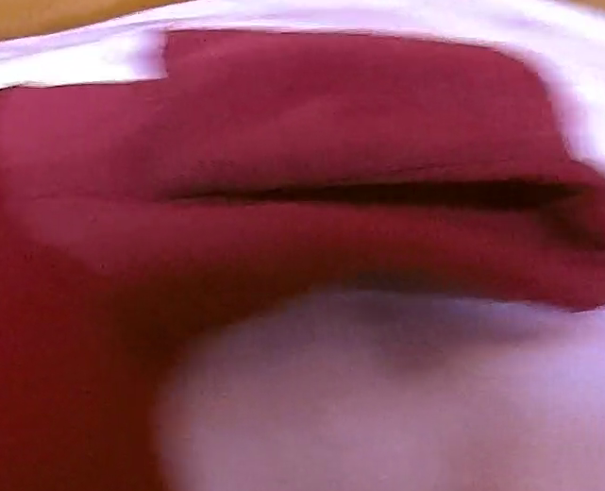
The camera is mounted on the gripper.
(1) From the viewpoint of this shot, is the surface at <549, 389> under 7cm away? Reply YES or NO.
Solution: NO
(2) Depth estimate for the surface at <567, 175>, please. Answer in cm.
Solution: 19.9
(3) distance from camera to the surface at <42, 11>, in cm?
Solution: 36.3
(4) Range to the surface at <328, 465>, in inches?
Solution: 5.0
